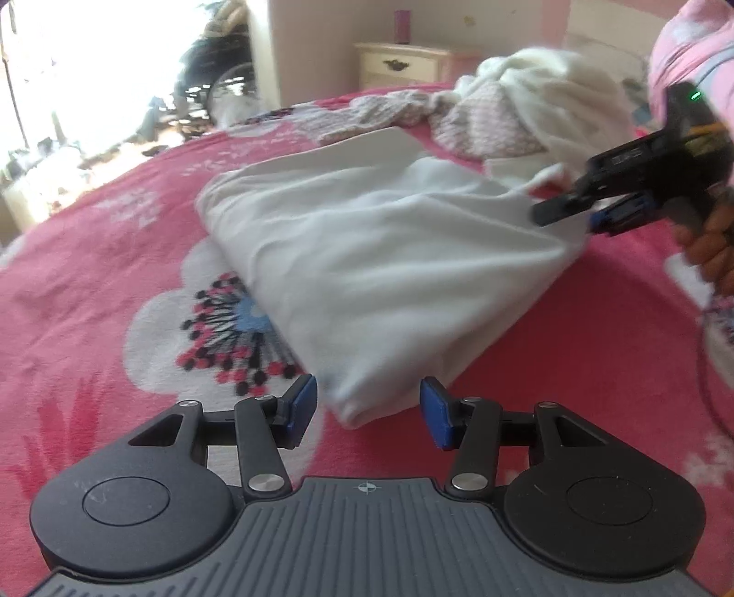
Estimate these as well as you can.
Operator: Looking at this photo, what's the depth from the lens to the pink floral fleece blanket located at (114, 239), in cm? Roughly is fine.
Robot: 32
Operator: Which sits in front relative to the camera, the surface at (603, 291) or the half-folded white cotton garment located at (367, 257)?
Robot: half-folded white cotton garment located at (367, 257)
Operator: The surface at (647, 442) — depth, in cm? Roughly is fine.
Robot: 16
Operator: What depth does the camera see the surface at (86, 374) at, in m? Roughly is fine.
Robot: 0.20
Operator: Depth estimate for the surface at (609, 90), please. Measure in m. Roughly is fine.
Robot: 0.34
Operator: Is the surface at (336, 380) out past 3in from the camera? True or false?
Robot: true
